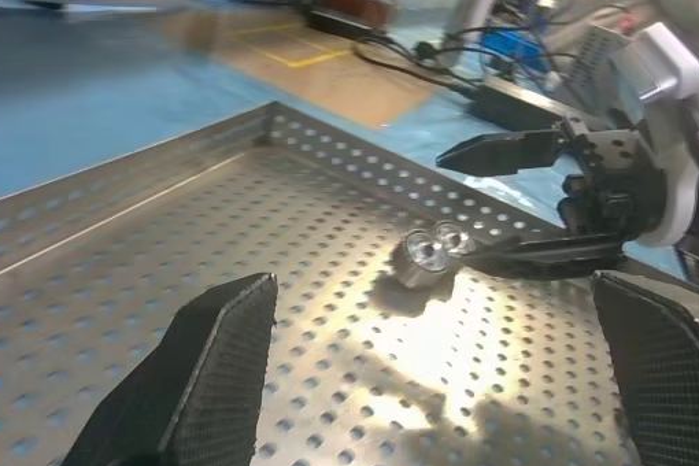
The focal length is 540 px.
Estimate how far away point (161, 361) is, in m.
0.070
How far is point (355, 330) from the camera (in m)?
0.294
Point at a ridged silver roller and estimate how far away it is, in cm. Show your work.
Pixel: (420, 259)
Endpoints: (399, 281), (437, 242)
Apparent size = sqrt((437 - 399)^2 + (281 - 242)^2) = 54 px
Actual size: about 3.6 cm
Depth = focal length * actual size / apparent size = 540 * 3.6 / 54 = 36.0 cm
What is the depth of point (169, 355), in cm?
7.1
